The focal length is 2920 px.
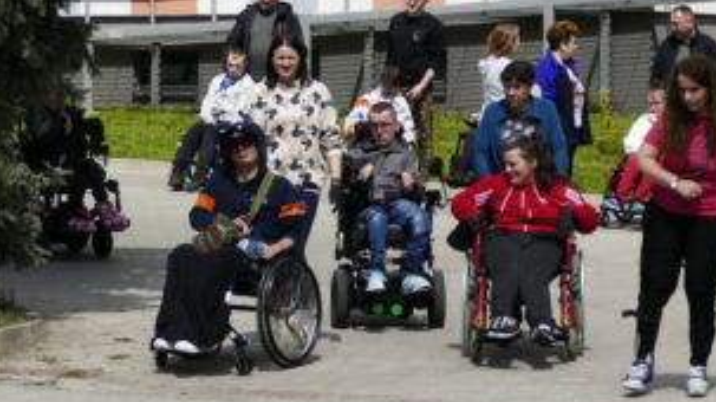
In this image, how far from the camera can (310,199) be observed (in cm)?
1724

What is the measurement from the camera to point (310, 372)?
16.6m

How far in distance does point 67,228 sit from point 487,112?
498 centimetres

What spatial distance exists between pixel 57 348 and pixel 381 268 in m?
2.09

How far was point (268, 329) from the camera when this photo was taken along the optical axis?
16.4 metres

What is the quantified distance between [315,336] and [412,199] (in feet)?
5.49

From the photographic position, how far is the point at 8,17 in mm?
18277

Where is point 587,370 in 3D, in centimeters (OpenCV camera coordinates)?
(129, 95, 1650)

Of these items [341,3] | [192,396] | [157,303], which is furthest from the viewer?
[341,3]

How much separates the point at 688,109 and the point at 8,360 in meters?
4.56

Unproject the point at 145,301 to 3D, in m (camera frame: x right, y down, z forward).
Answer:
(-1.46, 0.69, 20.02)

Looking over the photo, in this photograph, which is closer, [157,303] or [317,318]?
[317,318]

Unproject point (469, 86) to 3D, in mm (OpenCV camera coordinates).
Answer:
(1299, -1341, 34360)

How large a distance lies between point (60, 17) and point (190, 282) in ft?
11.6

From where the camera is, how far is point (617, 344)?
1763 cm

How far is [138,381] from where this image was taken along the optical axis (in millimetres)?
16307

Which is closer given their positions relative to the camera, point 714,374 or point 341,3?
point 714,374

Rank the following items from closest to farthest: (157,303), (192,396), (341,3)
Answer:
(192,396) → (157,303) → (341,3)

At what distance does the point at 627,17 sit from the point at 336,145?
15.8 m

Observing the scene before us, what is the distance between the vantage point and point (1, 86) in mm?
18793

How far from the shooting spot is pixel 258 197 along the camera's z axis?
55.0 ft

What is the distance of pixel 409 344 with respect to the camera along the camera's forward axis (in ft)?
58.1

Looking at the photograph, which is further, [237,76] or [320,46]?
[320,46]
